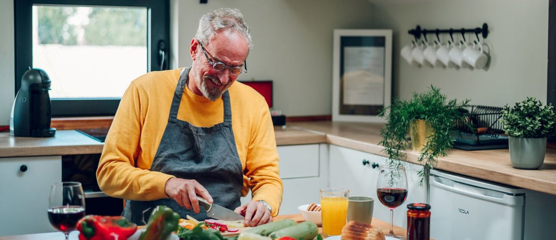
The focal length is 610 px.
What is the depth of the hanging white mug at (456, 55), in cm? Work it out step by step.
Edges: (458, 43), (459, 67)
Actual size ≈ 12.6 cm
Apparent size = √((459 - 458)² + (67 - 43)²) = 24 px
Depth = focal length · actual size / apparent size = 610 · 12.6 / 24 = 320.2 cm
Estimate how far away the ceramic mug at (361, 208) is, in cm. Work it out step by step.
Edges: (360, 196), (360, 222)
Actual size ≈ 6.7 cm
Apparent size = 222 - 196 = 26 px
Depth = focal length · actual size / apparent size = 610 · 6.7 / 26 = 157.2 cm
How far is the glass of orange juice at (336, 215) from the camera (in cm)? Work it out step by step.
Edges: (334, 187), (334, 235)
Actual size ≈ 11.9 cm
Apparent size = 235 - 187 = 48 px
Depth = focal length · actual size / apparent size = 610 · 11.9 / 48 = 151.2 cm
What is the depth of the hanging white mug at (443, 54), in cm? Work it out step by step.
Edges: (444, 44), (446, 67)
Actual size ≈ 12.1 cm
Apparent size = √((446 - 444)² + (67 - 44)²) = 23 px
Depth = focal length · actual size / apparent size = 610 · 12.1 / 23 = 320.9 cm
